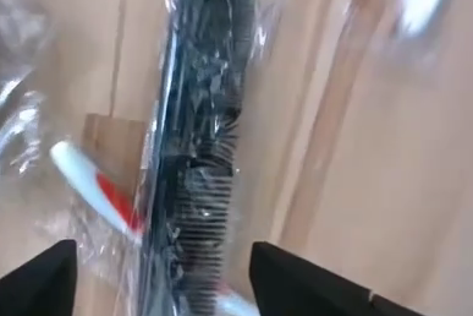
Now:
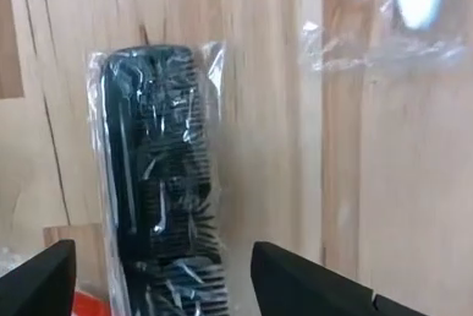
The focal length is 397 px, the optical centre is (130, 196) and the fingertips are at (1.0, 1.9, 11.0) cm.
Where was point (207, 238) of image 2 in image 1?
[227, 153]
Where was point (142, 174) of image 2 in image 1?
[191, 88]
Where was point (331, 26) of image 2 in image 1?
[354, 12]
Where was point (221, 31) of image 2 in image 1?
out of view
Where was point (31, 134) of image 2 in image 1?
[103, 23]
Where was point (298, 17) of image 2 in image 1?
out of view
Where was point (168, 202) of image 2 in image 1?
[207, 115]
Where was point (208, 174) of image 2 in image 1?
[241, 101]
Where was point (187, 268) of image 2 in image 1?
[205, 175]
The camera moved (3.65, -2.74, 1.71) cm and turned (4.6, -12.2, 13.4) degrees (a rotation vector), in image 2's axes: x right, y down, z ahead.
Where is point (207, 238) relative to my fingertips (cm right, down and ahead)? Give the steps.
In image 1: (227, 153)
Lens distortion: small
With the camera's turn undone = (227, 153) rotated by (-4.6, 12.2, -13.4) degrees = (311, 150)
Parallax in x = 311 - 207 = 104 px
Pixels from centre = 311 - 130 = 181 px
Depth = (focal length * move right - pixels from centre * move ahead) / parallax = (397 * 3.65 - 181 * 1.71) / 104 = (1449.05 - 309.51) / 104 = 1139.54 / 104 = 11.0 cm
Right of the camera = (x - centre x) * depth / focal length = (207 - 130) * 11.0 / 397 = 2.1 cm
Down from the camera = (y - centre y) * depth / focal length = (238 - 196) * 11.0 / 397 = 1.2 cm
From the fingertips = (right, down, depth) - fingertips = (2.1, 1.2, 11.0) - (1.0, 1.9, 11.0) = (1.1, -0.7, 0.0) cm
Would closing now pinch that exact spot? yes
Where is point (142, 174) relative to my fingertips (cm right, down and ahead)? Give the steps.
In image 1: (191, 88)
Lens distortion: small
With the camera's turn undone = (191, 88) rotated by (-4.6, 12.2, -13.4) degrees = (254, 95)
Parallax in x = 254 - 142 = 112 px
Pixels from centre = 254 - 130 = 124 px
Depth = (focal length * move right - pixels from centre * move ahead) / parallax = (397 * 3.65 - 124 * 1.71) / 112 = (1449.05 - 212.04) / 112 = 1237.01 / 112 = 11.0 cm
Right of the camera = (x - centre x) * depth / focal length = (142 - 130) * 11.0 / 397 = 0.3 cm
Down from the camera = (y - centre y) * depth / focal length = (174 - 196) * 11.0 / 397 = -0.6 cm
From the fingertips = (right, down, depth) - fingertips = (0.3, -0.6, 11.0) - (1.0, 1.9, 11.0) = (-0.7, -2.5, 0.0) cm
Would closing now pinch that exact spot? no
